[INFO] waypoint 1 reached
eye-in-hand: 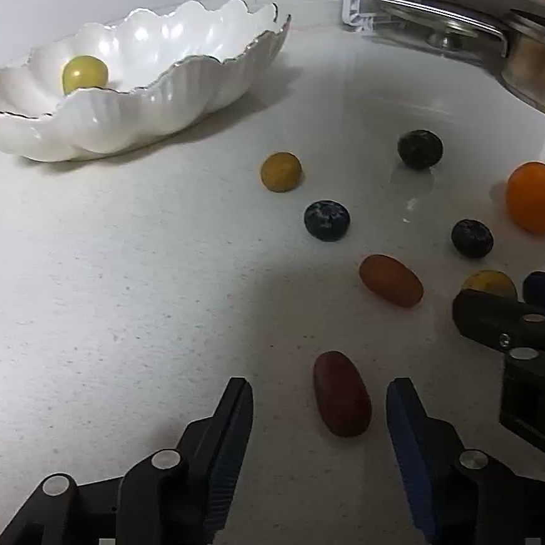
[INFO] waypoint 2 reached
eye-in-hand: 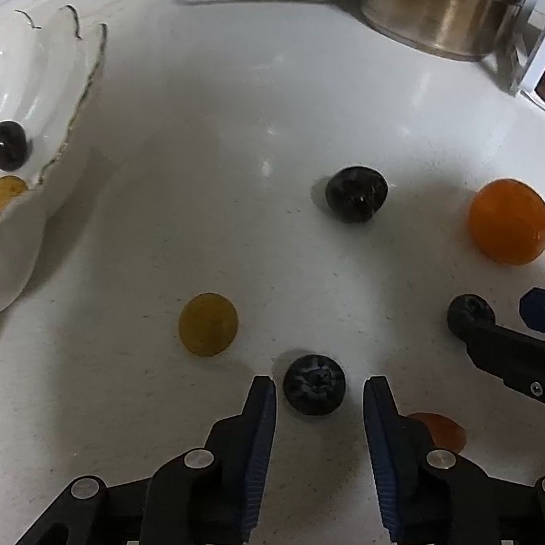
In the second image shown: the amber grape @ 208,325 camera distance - 0.132 m.
